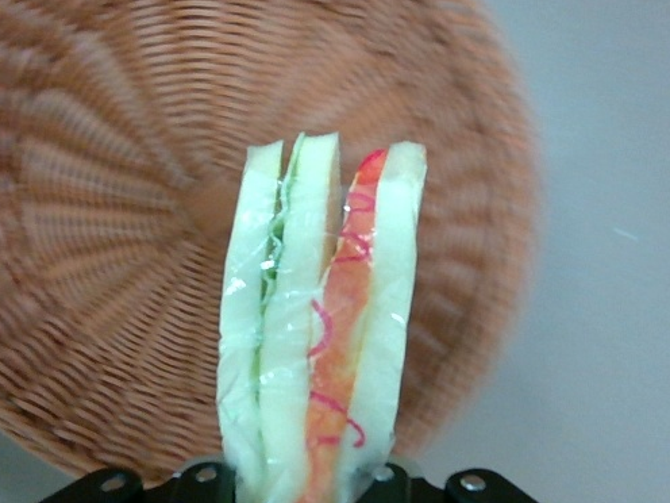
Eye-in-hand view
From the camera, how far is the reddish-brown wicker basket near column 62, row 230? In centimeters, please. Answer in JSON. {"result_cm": 28.1}
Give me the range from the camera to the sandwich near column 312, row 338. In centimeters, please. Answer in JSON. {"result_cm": 11.7}
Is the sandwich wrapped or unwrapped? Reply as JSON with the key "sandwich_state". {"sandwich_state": "wrapped"}
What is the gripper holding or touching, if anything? A sandwich in clear wrapping
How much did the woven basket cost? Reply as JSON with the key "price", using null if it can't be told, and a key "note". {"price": null, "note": "The photo doesn't show what the basket cost."}
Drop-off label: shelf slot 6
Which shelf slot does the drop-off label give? Slot 6
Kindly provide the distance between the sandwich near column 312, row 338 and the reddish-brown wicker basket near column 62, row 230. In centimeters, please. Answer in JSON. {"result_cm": 21.7}
